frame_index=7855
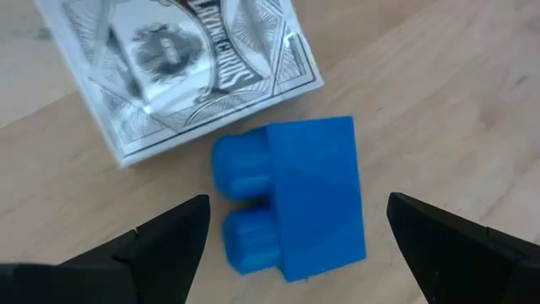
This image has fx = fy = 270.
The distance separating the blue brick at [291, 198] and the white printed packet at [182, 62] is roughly 6.7 cm.
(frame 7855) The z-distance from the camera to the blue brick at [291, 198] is 10.7 cm.
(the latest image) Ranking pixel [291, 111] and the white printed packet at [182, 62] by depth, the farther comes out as pixel [291, 111].
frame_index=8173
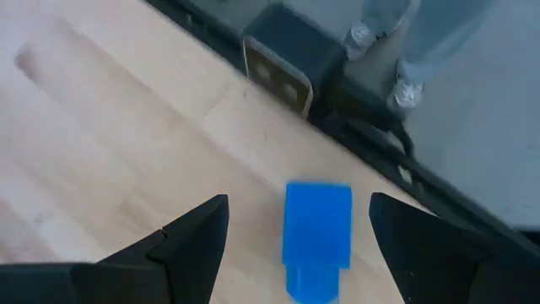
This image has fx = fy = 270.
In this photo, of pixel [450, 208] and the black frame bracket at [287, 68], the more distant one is pixel [450, 208].
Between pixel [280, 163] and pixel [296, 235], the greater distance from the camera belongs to pixel [280, 163].
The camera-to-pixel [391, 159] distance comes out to 16.3 cm.
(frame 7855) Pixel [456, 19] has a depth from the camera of 17.2 cm.
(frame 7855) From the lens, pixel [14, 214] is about 10.4 cm away.
